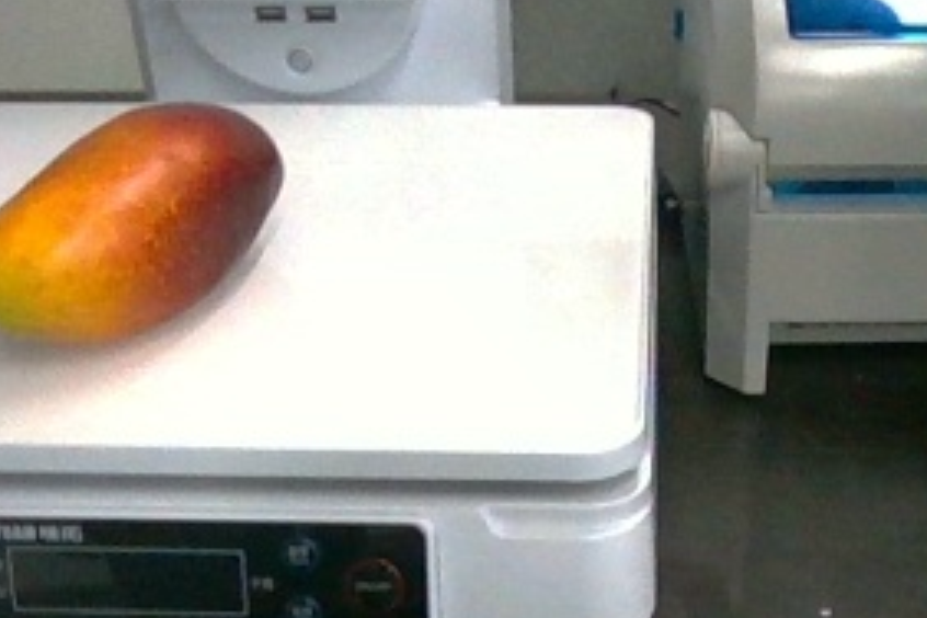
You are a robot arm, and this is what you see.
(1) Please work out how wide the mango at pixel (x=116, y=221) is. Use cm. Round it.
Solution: 6 centimeters
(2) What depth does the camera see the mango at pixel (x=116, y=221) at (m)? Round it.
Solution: 0.39 meters
